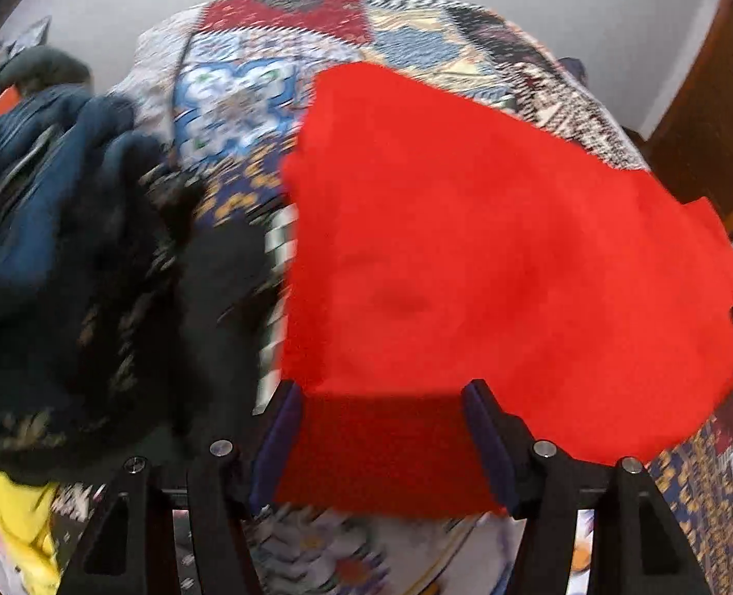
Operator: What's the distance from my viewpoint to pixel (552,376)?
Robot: approximately 12.2 centimeters
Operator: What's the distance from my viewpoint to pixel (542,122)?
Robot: approximately 26.3 centimeters
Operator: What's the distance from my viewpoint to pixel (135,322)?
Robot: approximately 11.1 centimeters
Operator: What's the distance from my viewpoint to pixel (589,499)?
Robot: approximately 5.2 centimeters
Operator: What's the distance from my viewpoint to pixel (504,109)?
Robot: approximately 25.8 centimeters
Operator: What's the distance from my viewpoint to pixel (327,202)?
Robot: approximately 13.4 centimeters
